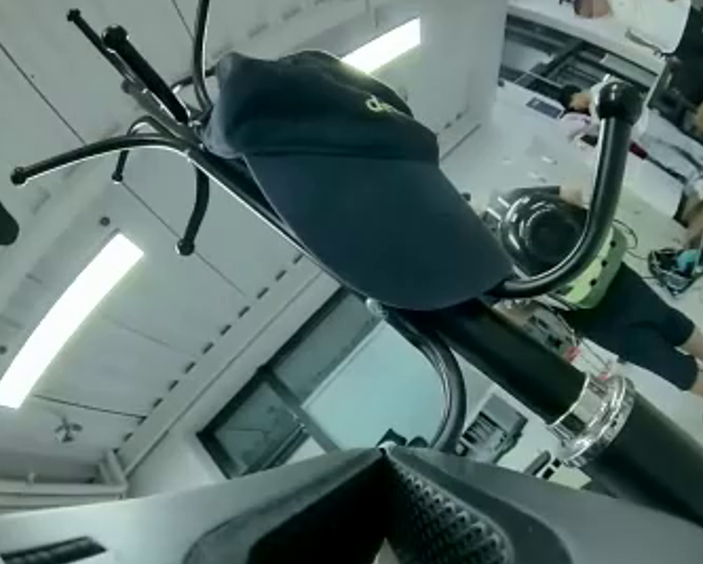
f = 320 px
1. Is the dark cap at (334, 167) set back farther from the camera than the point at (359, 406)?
no
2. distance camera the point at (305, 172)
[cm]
14.3 centimetres
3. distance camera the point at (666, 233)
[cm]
196.9 centimetres
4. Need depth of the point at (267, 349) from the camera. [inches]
119.7 inches
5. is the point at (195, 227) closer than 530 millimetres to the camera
yes
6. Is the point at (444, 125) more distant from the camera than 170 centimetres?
yes
